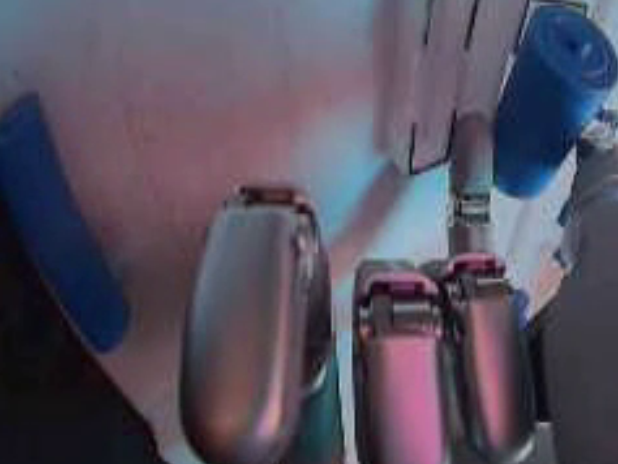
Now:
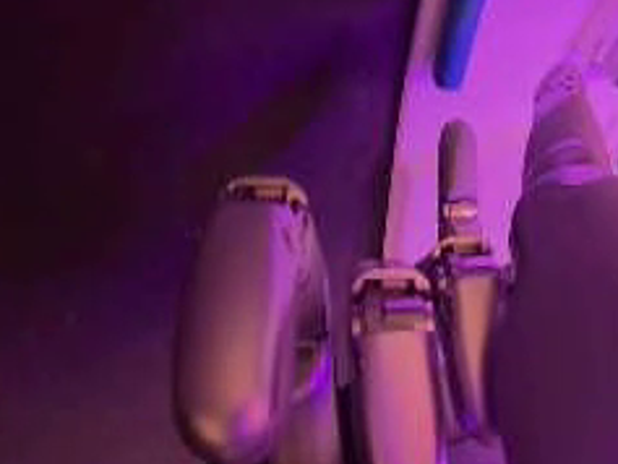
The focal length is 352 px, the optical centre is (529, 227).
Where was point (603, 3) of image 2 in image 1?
[401, 72]
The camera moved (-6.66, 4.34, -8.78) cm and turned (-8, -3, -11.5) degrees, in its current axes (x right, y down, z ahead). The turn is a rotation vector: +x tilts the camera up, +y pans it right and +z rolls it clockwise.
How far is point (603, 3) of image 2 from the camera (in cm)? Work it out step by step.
Same point in image 1: (401, 72)
Lens distortion: too large to triangulate
Estimated depth ≈ 18.3 cm
